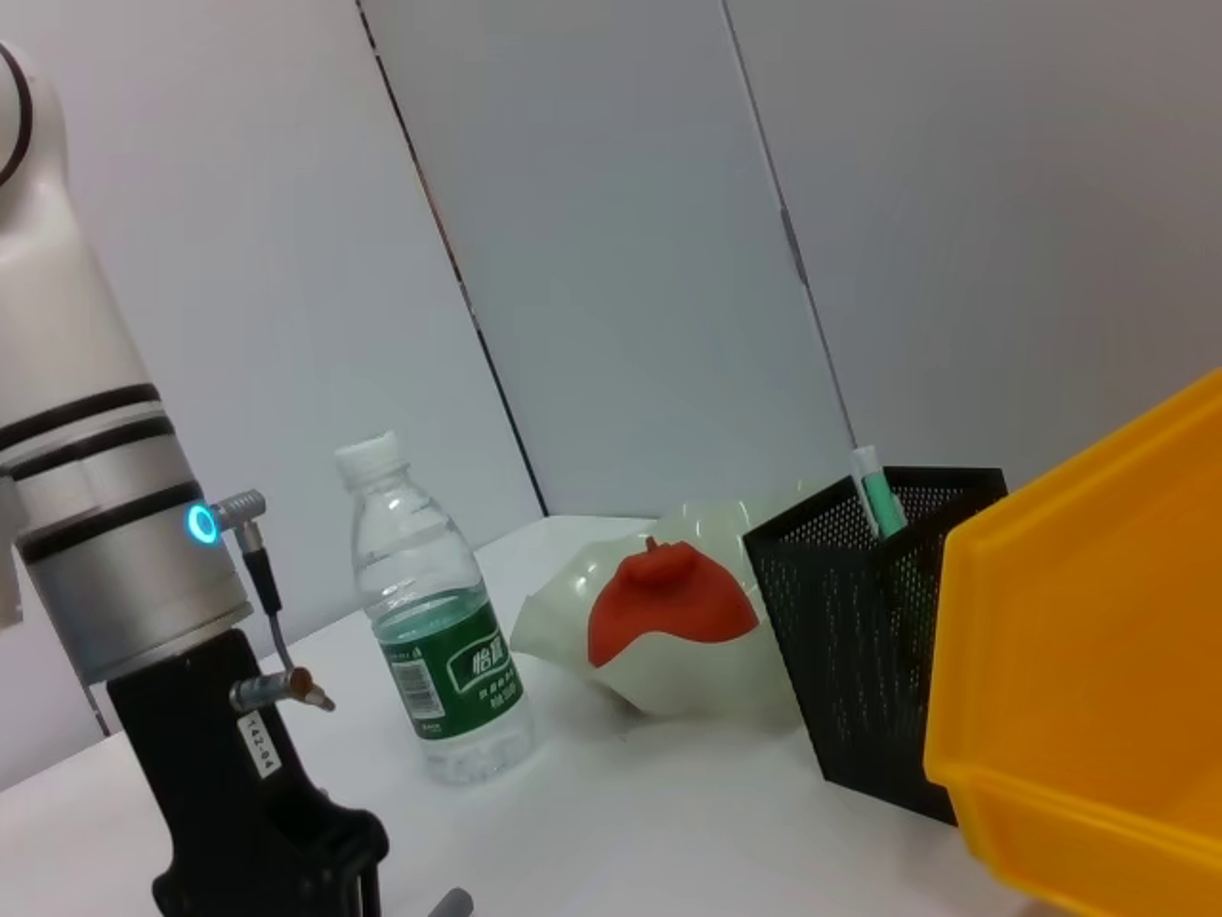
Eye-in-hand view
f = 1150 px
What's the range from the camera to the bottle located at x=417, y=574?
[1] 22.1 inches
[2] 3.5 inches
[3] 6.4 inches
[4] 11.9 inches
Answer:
[1] 22.1 inches
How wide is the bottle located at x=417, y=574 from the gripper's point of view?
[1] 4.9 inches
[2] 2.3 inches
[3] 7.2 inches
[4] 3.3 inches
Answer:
[2] 2.3 inches
